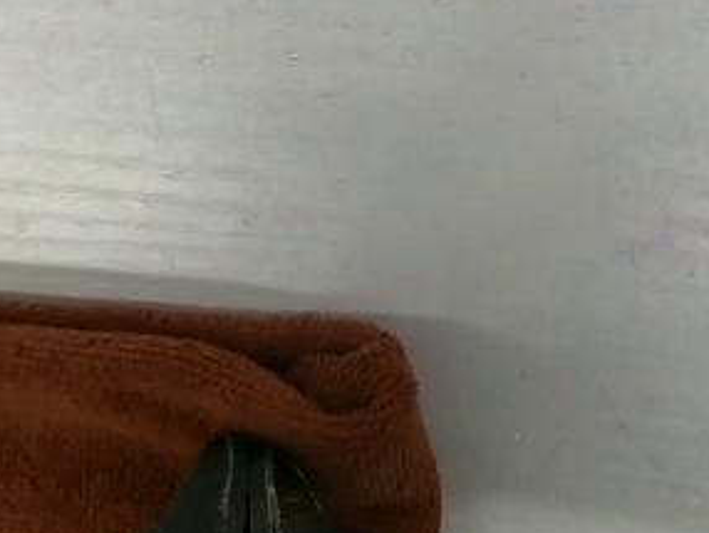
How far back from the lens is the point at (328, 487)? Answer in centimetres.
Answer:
14.0 cm
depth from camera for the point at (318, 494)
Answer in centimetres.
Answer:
14.1 cm
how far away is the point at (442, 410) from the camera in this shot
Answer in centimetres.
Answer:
14.6 cm
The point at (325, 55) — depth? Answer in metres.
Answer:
0.128 m
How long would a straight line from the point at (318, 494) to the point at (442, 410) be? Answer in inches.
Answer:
0.9 in
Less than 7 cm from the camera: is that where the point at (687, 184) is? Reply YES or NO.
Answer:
NO
